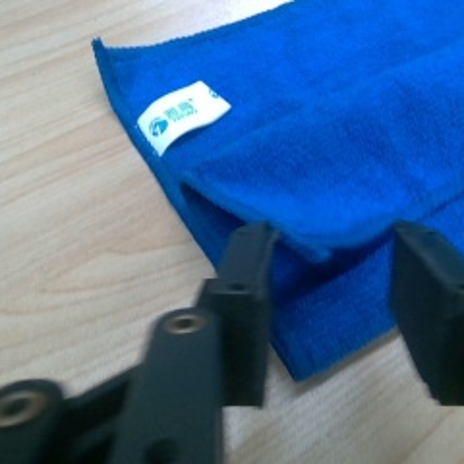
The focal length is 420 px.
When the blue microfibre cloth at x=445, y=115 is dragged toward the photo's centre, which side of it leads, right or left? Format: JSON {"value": "left"}
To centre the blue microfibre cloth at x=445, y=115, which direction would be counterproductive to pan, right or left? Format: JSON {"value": "left"}
